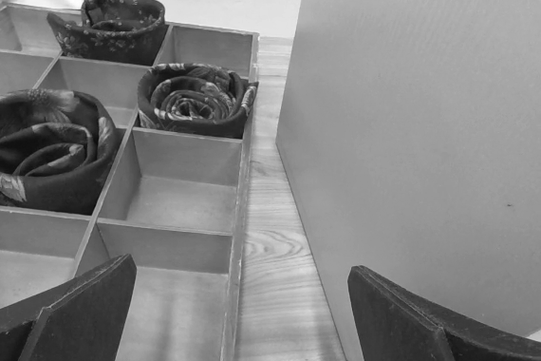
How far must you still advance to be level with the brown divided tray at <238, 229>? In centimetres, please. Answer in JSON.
{"estimate_cm": 5.9}
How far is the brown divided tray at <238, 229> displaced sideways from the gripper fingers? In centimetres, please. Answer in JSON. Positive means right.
{"right_cm": -0.3}
